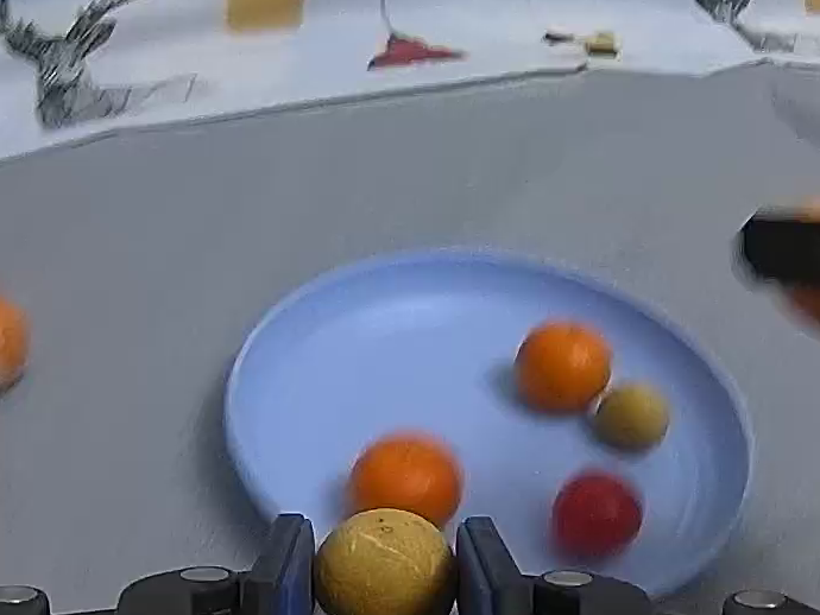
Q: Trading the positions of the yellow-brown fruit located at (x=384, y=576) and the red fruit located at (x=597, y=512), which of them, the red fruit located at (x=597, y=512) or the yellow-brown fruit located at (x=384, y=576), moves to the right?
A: the yellow-brown fruit
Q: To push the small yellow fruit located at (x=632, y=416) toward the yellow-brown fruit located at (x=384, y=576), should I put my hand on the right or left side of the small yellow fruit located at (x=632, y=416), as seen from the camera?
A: right
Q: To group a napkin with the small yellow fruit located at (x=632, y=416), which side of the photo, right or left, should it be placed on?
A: right
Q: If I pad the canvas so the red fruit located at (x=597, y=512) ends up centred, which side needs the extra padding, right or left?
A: right
